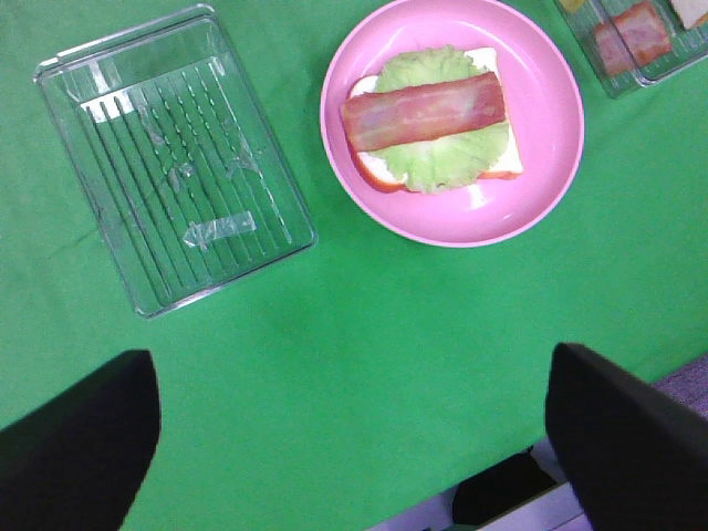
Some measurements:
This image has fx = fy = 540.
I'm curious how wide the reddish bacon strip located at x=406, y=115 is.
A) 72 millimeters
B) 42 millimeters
B
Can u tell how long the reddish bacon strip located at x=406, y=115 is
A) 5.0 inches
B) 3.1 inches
A
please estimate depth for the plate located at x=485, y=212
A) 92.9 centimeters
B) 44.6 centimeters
B
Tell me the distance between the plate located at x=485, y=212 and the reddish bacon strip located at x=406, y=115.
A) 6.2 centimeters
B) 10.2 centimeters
B
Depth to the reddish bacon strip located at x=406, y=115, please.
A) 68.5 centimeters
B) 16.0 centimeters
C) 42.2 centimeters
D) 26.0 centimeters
C
